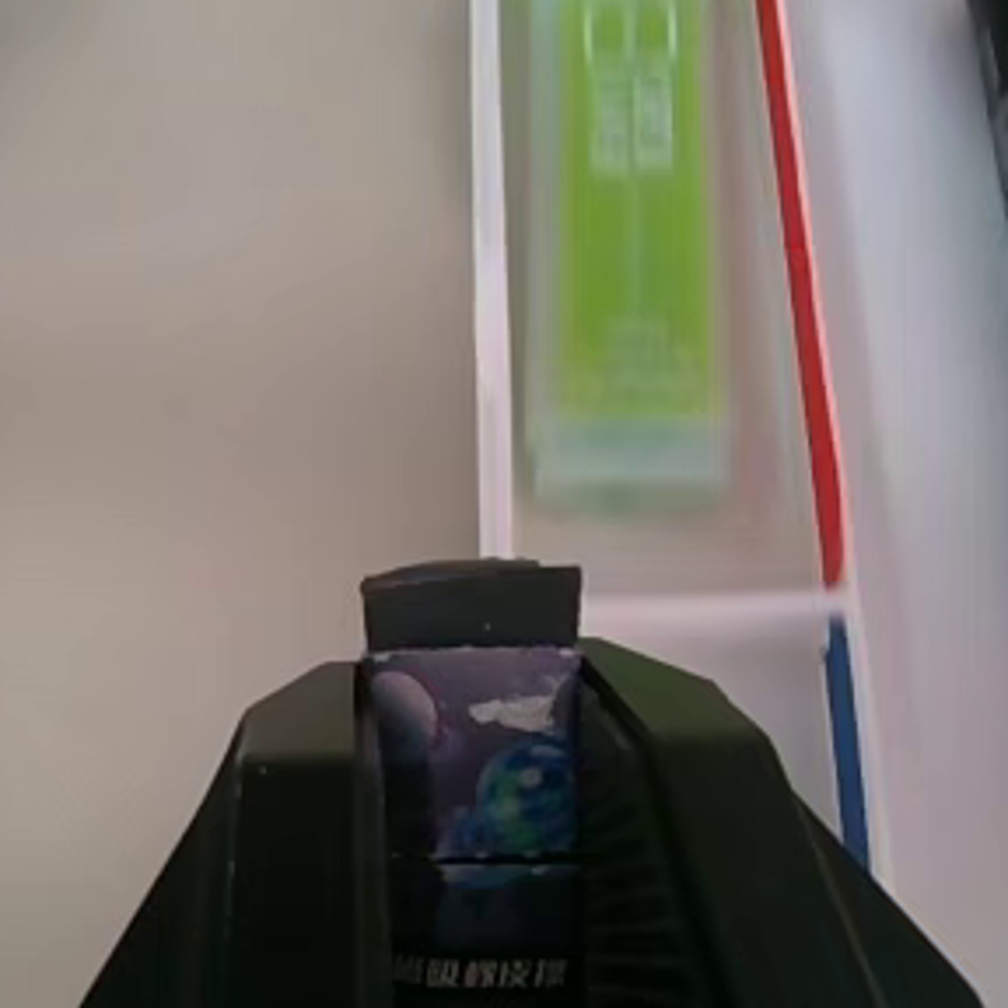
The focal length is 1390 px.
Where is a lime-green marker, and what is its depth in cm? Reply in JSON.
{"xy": [624, 281], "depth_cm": 17.0}
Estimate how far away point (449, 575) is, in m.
0.097
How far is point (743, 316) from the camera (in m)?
0.174
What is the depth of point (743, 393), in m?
0.172
